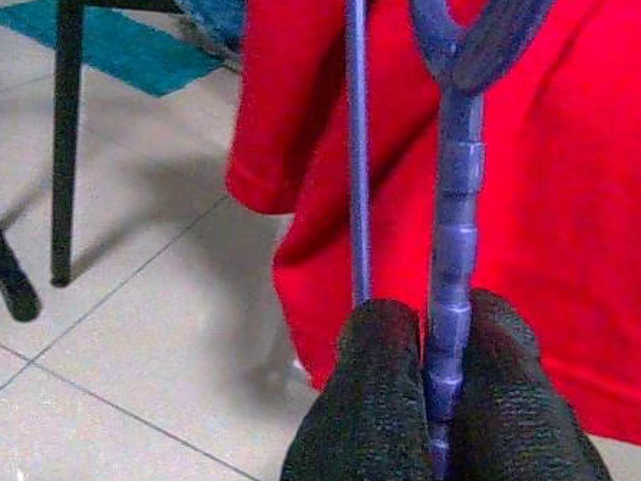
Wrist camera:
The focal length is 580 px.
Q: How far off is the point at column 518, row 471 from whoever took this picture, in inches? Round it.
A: Approx. 2 in.
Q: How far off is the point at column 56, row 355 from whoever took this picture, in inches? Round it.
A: Approx. 35 in.
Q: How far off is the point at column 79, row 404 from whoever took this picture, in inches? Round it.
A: Approx. 33 in.
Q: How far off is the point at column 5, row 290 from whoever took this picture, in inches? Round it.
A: Approx. 36 in.
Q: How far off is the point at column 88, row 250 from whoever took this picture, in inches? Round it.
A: Approx. 43 in.
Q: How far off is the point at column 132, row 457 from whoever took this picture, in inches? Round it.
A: Approx. 32 in.
